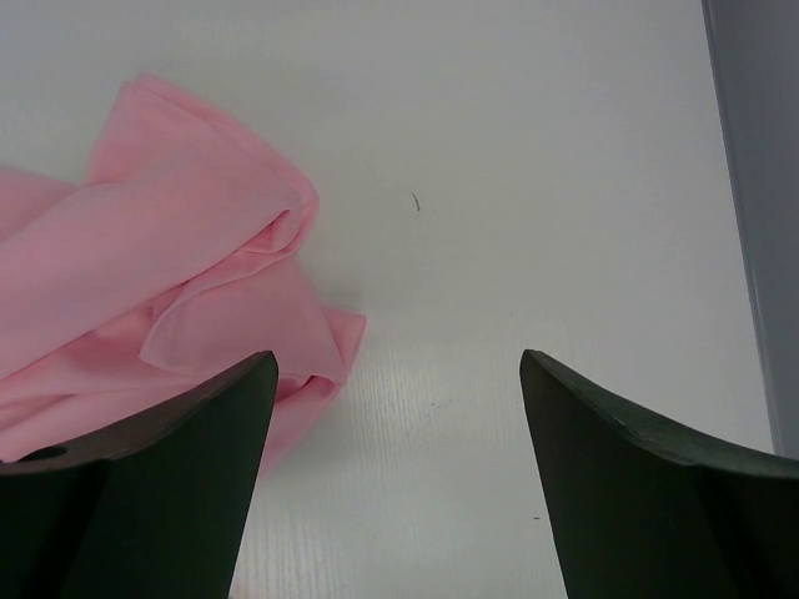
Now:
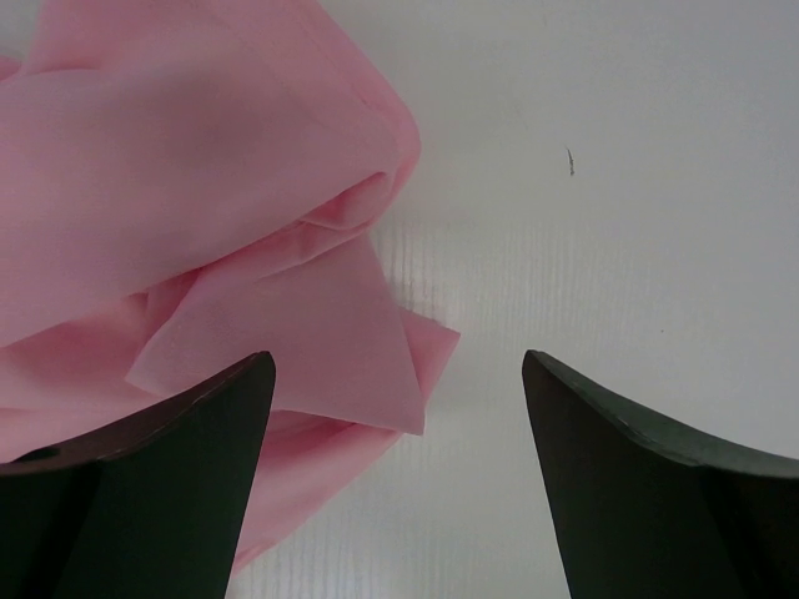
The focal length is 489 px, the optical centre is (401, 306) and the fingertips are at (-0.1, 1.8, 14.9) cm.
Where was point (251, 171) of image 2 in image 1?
[209, 223]
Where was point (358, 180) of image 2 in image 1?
[274, 217]
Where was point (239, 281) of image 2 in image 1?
[206, 289]
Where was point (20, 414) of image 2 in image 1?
[69, 398]
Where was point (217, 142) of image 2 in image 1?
[187, 210]
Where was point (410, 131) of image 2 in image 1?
[309, 189]
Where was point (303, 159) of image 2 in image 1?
[240, 211]
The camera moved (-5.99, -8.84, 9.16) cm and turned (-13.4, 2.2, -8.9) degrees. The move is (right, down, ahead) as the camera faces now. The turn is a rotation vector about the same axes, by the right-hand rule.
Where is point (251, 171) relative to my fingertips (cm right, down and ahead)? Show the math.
Match in image 1: (209, 223)
Lens distortion: small
Corrected for the turn = (209, 223) rotated by (13.4, -2.2, 8.9) degrees = (197, 62)
Parallax in y = 62 - 171 = -109 px
Pixels from centre = 62 - 306 = -244 px
Depth = (focal length * move down - pixels from centre * move ahead) / parallax = (489 * (-8.84) - (-244) * 9.16) / (-109) = (-4322.76 - (-2235.04)) / (-109) = -2087.72 / (-109) = 19.2 cm
Right of the camera = (x - centre x) * depth / focal length = (251 - 401) * 19.2 / 489 = -5.9 cm
Down from the camera = (y - centre y) * depth / focal length = (171 - 306) * 19.2 / 489 = -5.3 cm
From the fingertips = (right, down, depth) - fingertips = (-5.9, -5.3, 19.2) - (-0.1, 1.8, 14.9) = (-5.8, -7.1, 4.3) cm
If I closed now, would that point be between the fingertips? no
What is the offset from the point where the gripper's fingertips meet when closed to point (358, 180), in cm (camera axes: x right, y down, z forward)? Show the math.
Match in image 1: (274, 217)
Lens distortion: small
Corrected for the turn = (274, 217) rotated by (13.4, -2.2, 8.9) degrees = (269, 67)
Parallax in y = 67 - 180 = -113 px
Pixels from centre = 67 - 306 = -239 px
Depth = (focal length * move down - pixels from centre * move ahead) / parallax = (489 * (-8.84) - (-239) * 9.16) / (-113) = (-4322.76 - (-2189.24)) / (-113) = -2133.52 / (-113) = 18.9 cm
Right of the camera = (x - centre x) * depth / focal length = (358 - 401) * 18.9 / 489 = -1.7 cm
Down from the camera = (y - centre y) * depth / focal length = (180 - 306) * 18.9 / 489 = -4.9 cm
From the fingertips = (right, down, depth) - fingertips = (-1.7, -4.9, 18.9) - (-0.1, 1.8, 14.9) = (-1.6, -6.7, 4.0) cm
If I closed now, would that point be between the fingertips? no
